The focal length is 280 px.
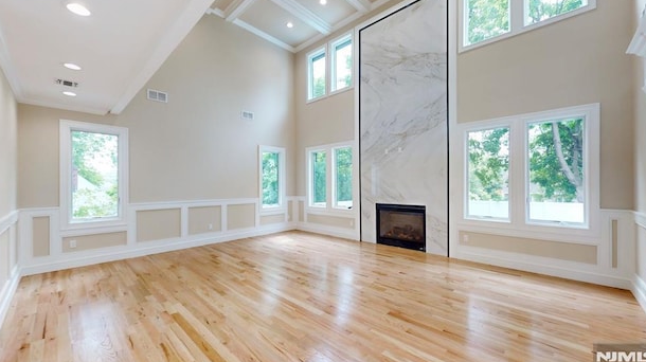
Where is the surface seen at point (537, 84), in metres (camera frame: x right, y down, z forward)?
(3.10, -1.40, 4.05)

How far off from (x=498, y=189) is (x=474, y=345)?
2986 mm

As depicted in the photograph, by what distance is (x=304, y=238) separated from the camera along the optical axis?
6.49 m

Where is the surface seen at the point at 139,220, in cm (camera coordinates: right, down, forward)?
(-334, 72, 505)

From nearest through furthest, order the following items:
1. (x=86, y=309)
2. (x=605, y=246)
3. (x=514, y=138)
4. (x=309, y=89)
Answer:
1. (x=86, y=309)
2. (x=605, y=246)
3. (x=514, y=138)
4. (x=309, y=89)

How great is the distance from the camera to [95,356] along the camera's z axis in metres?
2.10

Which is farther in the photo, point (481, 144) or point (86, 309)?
point (481, 144)

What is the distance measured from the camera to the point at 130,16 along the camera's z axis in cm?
214

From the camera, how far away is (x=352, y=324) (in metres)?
2.55

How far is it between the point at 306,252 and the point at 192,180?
280 centimetres

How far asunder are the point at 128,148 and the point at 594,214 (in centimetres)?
715

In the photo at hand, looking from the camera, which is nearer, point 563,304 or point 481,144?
point 563,304

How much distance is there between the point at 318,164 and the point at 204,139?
2.83 meters

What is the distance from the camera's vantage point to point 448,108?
4.97 meters

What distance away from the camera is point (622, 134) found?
135 inches

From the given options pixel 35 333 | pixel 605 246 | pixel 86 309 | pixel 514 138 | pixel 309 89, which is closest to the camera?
pixel 35 333

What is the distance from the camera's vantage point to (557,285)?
350 cm

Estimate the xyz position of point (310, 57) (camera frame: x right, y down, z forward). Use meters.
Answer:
(-0.33, -3.36, 7.60)

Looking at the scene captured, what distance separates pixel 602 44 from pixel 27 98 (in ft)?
25.6

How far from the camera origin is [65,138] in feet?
14.3

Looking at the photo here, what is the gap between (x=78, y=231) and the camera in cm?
443

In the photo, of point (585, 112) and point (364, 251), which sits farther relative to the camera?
point (364, 251)

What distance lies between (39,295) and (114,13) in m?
3.35
